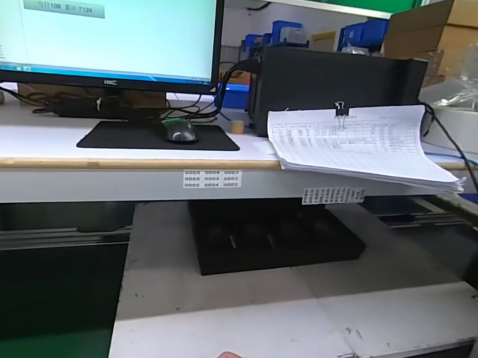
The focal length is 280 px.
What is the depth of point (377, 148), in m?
0.444
